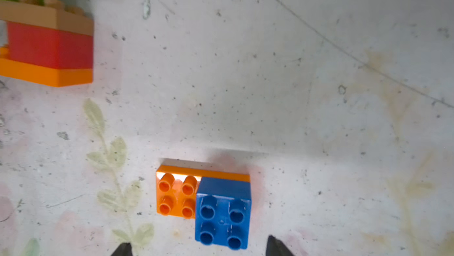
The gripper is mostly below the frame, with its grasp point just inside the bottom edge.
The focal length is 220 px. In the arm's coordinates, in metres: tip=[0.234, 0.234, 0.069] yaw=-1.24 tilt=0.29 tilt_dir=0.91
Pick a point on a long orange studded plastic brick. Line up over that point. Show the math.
Long orange studded plastic brick: pixel (176, 198)
Spot straight below the gripper: (208, 213)
Offset right in the image: about -0.024 m
Offset up in the image: about -0.006 m (measured parallel to the ground, though from here the point appears above the landing spot)
Image right, in the arm's axes = (cos(yaw), sin(yaw)) = (cos(-1.24), sin(-1.24)) = (0.325, -0.946)
Image up, in the arm's axes = (-sin(yaw), cos(yaw)) = (0.946, 0.325)
Move = offset right * image right + offset up * image up = -0.024 * (0.325, -0.946) + (-0.006) * (0.946, 0.325) = (-0.013, 0.021) m
New position = tip + move = (0.234, 0.234) + (-0.013, 0.021) = (0.221, 0.255) m
Length of the move = sqrt((-0.013)^2 + 0.021^2) = 0.025 m
Already lined up (within 0.02 m)? 0.025 >= 0.02, so no
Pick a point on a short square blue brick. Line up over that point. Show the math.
Short square blue brick: pixel (223, 212)
Spot straight below the gripper: (208, 213)
Offset right in the image: about 0.008 m
Offset up in the image: about -0.001 m
Image right, in the arm's axes = (cos(yaw), sin(yaw)) = (cos(-1.24), sin(-1.24)) = (0.325, -0.946)
Image up, in the arm's axes = (-sin(yaw), cos(yaw)) = (0.946, 0.325)
Move = offset right * image right + offset up * image up = 0.008 * (0.325, -0.946) + (-0.001) * (0.946, 0.325) = (0.002, -0.008) m
New position = tip + move = (0.234, 0.234) + (0.002, -0.008) = (0.236, 0.226) m
Length of the move = sqrt(0.002^2 + (-0.008)^2) = 0.008 m
Already lined up (within 0.02 m)? 0.008 < 0.02, so yes
